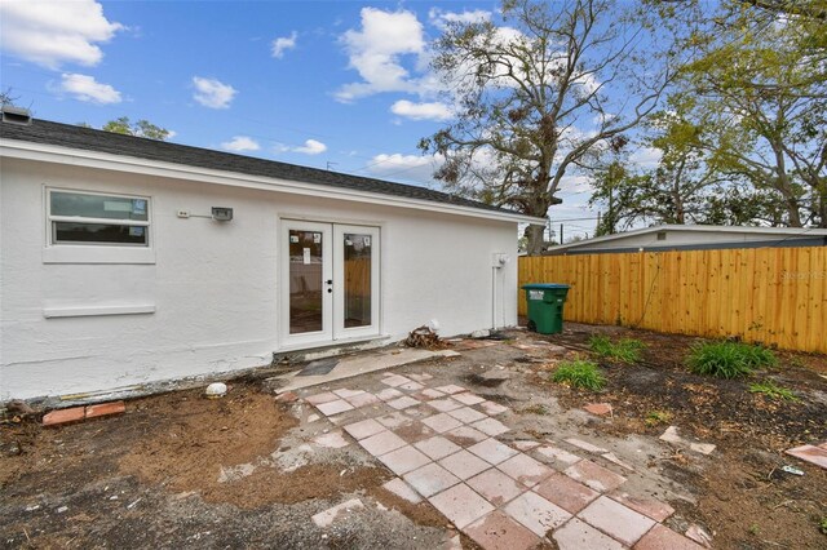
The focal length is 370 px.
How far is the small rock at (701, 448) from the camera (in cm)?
303.1
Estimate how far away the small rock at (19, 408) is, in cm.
351.8
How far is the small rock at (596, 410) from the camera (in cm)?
381.6
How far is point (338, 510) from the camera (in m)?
2.19
